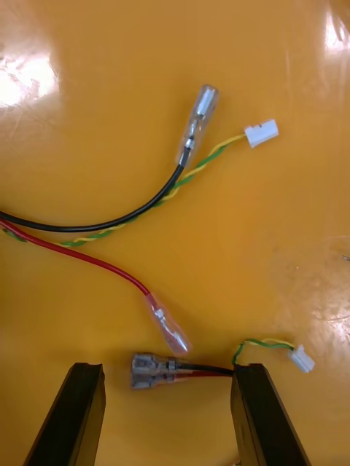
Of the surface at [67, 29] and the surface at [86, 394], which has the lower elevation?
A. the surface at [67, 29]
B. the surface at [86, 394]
A. the surface at [67, 29]

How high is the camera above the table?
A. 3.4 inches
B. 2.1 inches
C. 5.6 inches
A. 3.4 inches

